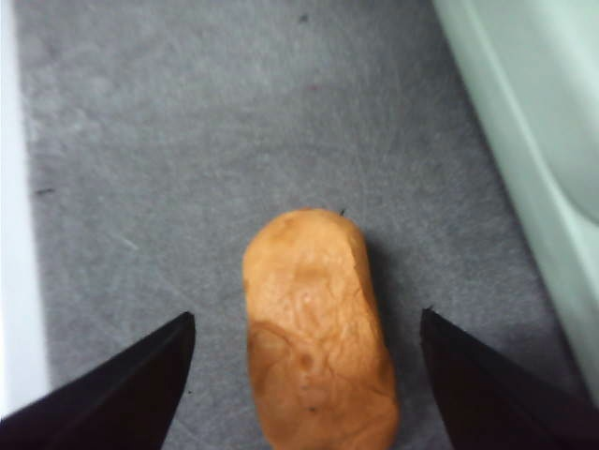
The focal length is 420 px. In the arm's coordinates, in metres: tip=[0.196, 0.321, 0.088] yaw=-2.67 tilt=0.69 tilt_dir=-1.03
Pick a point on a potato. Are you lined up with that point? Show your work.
Potato: pixel (323, 377)
Where the gripper would land, going straight down: (311, 329)
Gap right in the image ≈ 0.004 m
Gap up in the image ≈ -0.014 m
Image right, in the arm's axes = (cos(yaw), sin(yaw)) = (cos(-2.67), sin(-2.67)) = (-0.891, -0.454)
Image up, in the arm's axes = (-sin(yaw), cos(yaw)) = (0.454, -0.891)
Move = gap right × image right + gap up × image up = 0.004 × (-0.891, -0.454) + (-0.014) × (0.454, -0.891) = (-0.010, 0.011) m
Target = tip + move = (0.196, 0.321) + (-0.010, 0.011) = (0.186, 0.332) m
Length of the move = √((-0.010)² + 0.011²) = 0.015 m
Lined up (within 0.02 m)? 0.015 < 0.02, so yes
